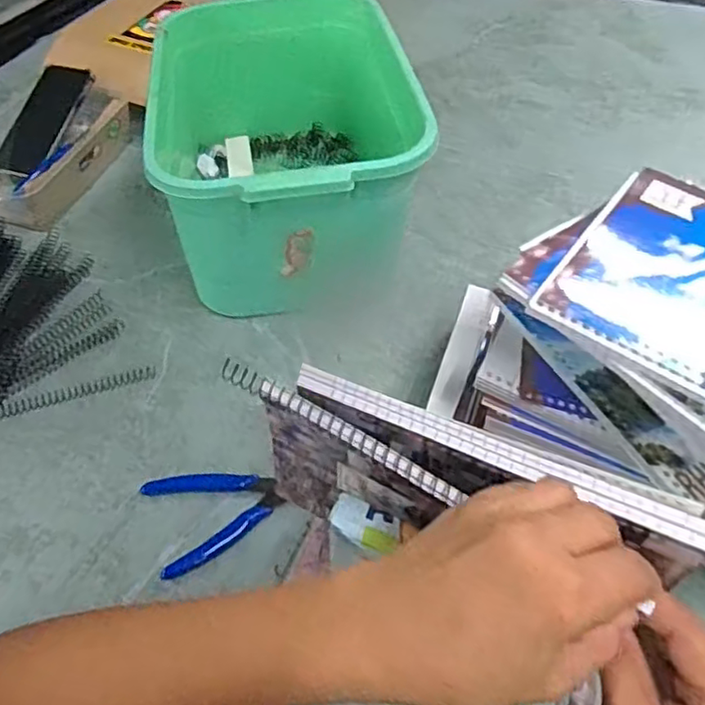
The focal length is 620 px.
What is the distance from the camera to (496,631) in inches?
10.03

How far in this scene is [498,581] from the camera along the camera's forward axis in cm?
25.6

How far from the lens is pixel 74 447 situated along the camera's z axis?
0.53m

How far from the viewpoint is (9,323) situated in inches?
22.90

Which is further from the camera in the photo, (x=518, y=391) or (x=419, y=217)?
(x=419, y=217)

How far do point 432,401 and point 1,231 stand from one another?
1.617 ft

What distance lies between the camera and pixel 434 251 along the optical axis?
2.225ft

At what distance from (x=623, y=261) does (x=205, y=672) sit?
312mm

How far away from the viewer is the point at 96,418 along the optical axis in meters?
0.54

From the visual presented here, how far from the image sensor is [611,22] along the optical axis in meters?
0.97

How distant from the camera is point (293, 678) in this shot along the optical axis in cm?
26.6

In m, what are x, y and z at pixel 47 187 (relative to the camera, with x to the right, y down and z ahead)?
(-0.357, -0.192, 0.652)

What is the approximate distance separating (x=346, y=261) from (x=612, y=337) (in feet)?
0.83

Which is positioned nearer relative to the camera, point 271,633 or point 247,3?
point 271,633

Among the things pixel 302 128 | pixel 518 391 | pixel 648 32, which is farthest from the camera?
pixel 648 32

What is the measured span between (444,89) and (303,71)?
0.22 meters

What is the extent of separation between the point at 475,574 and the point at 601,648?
6.3cm

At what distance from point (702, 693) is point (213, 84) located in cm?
65.9

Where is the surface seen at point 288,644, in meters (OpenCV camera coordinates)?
(-0.029, 0.114, 0.273)

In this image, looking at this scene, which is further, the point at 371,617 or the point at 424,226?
the point at 424,226

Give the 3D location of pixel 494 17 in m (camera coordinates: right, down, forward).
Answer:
(0.229, -0.550, 0.982)

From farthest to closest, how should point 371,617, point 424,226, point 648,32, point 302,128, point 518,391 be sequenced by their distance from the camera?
point 648,32 → point 302,128 → point 424,226 → point 518,391 → point 371,617

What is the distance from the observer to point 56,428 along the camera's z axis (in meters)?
0.53
